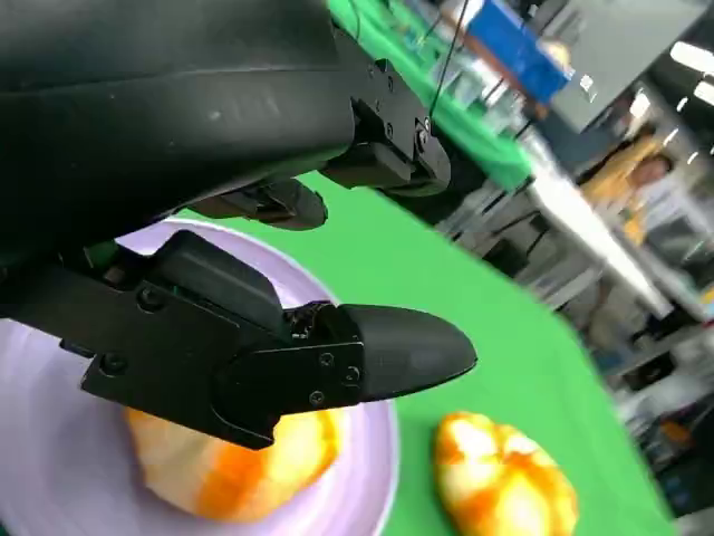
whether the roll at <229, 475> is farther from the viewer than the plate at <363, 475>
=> no
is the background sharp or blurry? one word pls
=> Blurry
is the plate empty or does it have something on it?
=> It has something on it.
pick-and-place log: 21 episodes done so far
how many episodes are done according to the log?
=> The log says 21 episodes are done.
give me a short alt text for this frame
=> A black robotic gripper over a pale purple plate on a green surface, with orange and cream bread-like items nearby.
